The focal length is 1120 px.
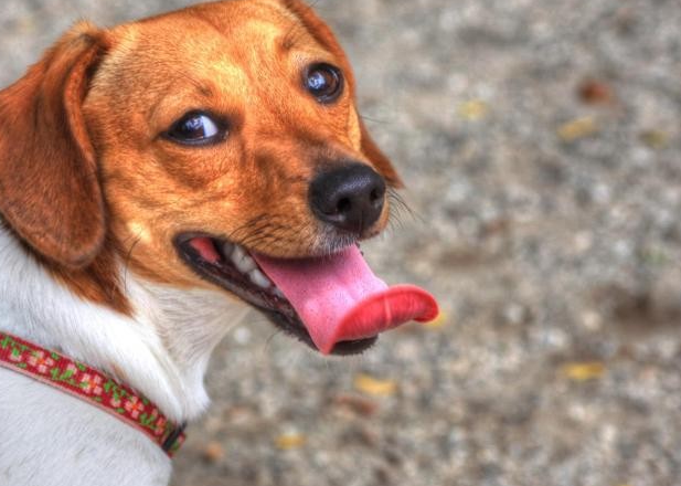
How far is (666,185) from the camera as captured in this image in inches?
212

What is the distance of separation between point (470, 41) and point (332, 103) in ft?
11.1

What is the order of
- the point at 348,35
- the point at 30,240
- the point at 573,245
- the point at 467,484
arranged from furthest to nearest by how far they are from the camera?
the point at 348,35 → the point at 573,245 → the point at 467,484 → the point at 30,240

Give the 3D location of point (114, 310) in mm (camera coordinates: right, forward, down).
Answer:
(-551, 2716, 165)

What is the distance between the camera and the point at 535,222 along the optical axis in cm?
523

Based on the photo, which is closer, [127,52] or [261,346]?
[127,52]

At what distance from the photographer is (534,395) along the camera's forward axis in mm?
4465

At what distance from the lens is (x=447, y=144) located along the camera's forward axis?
18.6 ft

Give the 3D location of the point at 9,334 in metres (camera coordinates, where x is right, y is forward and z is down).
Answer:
(-0.76, 2.55, 0.21)

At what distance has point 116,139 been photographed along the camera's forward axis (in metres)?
2.80

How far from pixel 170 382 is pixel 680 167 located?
344 cm

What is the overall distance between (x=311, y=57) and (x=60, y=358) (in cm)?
105

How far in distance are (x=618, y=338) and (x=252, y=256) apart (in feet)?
7.86

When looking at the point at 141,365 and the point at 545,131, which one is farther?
the point at 545,131

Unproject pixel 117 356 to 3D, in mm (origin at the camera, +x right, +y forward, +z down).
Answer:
(-535, 2676, 272)

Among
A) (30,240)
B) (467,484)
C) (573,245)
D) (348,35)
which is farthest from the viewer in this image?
(348,35)

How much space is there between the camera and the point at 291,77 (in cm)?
296

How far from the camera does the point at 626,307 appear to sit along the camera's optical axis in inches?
189

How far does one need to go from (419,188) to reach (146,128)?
2.78 metres

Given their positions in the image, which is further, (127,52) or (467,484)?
(467,484)

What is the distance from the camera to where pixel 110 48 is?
2.93 m

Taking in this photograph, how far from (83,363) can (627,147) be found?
3682 millimetres

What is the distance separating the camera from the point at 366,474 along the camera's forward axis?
420 cm
